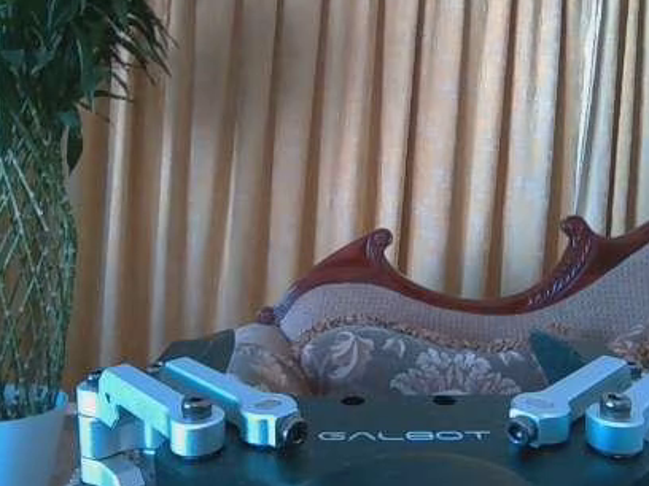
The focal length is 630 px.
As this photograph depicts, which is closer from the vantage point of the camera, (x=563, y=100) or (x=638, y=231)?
(x=638, y=231)

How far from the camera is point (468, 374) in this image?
157.2 cm

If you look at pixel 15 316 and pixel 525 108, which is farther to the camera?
pixel 525 108

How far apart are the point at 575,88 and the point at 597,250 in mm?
743

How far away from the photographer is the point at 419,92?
2302mm

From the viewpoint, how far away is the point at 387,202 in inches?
92.90

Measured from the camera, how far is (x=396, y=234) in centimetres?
234.6

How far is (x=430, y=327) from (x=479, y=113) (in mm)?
952

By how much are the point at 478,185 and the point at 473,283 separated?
14.67 inches

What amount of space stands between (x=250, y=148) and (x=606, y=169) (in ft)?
4.387

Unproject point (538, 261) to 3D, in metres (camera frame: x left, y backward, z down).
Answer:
(-0.793, -2.301, 0.066)

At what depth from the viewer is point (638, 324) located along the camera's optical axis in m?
1.628

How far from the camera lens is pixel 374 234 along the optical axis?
1848 millimetres

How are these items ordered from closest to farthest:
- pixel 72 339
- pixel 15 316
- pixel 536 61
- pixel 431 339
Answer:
1. pixel 431 339
2. pixel 15 316
3. pixel 536 61
4. pixel 72 339

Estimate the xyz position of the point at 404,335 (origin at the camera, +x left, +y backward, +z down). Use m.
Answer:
(-0.207, -1.621, 0.235)

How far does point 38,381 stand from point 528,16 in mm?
2035

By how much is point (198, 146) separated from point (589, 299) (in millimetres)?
1499

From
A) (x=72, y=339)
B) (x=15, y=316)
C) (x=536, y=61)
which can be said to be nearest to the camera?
(x=15, y=316)

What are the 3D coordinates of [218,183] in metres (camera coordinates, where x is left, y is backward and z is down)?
(0.406, -2.435, -0.234)

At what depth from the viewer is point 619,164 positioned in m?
2.256

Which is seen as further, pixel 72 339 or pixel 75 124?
pixel 72 339

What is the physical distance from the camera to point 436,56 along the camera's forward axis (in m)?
2.276

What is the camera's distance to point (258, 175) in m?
2.421
